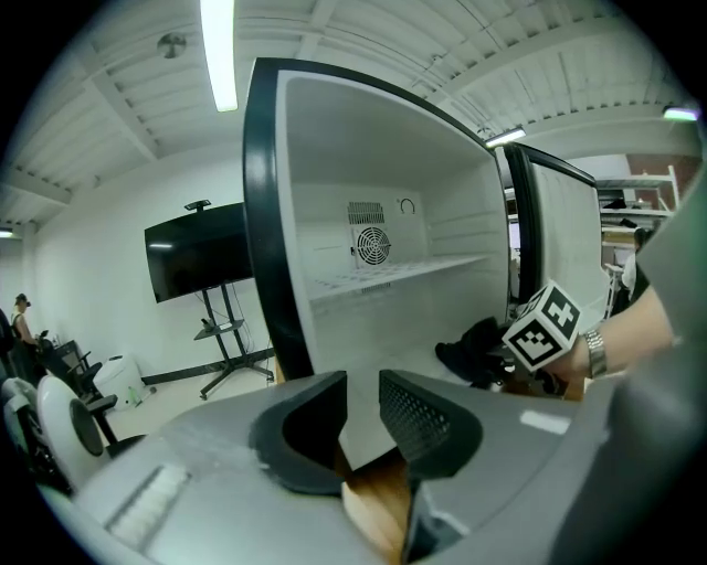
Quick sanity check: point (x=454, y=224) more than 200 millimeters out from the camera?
yes
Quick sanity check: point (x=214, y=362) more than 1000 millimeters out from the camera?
yes
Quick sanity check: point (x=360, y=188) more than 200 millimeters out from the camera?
yes
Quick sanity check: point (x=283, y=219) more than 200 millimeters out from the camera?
no
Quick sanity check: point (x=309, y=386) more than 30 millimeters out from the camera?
yes
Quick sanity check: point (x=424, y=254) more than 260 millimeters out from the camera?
yes
